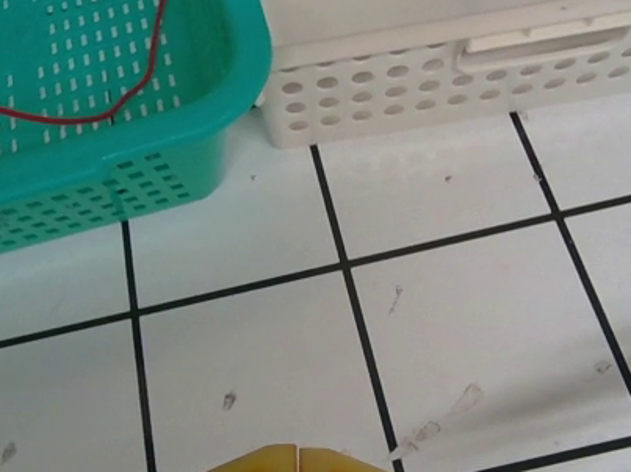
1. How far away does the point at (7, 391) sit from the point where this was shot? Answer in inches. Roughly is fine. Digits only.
11
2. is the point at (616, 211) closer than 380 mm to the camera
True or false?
true
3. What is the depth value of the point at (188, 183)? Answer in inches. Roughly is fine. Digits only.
11
